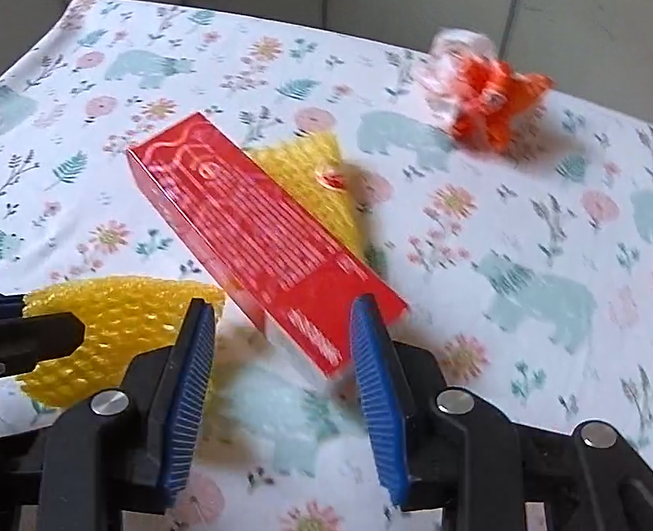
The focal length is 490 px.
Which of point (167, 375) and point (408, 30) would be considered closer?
point (167, 375)

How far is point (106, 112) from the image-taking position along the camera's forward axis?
276 mm

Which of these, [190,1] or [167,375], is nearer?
[167,375]

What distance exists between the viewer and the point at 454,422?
78 mm

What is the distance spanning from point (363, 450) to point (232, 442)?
0.05m

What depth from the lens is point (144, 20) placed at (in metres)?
0.32

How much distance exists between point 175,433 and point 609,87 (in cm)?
109.1

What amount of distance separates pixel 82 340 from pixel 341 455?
4.15 inches

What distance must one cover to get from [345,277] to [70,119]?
21.5cm

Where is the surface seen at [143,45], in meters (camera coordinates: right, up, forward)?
(-0.132, 0.157, 0.312)

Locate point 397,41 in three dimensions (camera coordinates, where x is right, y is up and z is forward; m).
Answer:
(0.163, 0.483, 0.986)

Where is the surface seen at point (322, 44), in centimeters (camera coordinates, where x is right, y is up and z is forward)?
(-0.1, 14.5, 30.1)

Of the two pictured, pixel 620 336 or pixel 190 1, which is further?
pixel 190 1

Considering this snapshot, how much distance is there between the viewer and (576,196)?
0.815 ft

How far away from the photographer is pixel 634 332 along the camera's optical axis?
205mm

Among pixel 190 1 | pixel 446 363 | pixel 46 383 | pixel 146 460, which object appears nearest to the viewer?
pixel 146 460

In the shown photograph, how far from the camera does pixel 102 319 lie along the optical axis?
0.17 meters

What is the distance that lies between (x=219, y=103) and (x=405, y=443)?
0.25 meters

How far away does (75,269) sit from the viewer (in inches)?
8.50

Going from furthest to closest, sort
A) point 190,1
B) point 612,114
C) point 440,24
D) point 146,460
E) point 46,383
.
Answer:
1. point 190,1
2. point 440,24
3. point 612,114
4. point 46,383
5. point 146,460

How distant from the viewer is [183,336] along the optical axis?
106mm

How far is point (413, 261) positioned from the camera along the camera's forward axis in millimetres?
227

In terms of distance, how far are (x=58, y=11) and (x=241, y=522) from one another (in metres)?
0.91
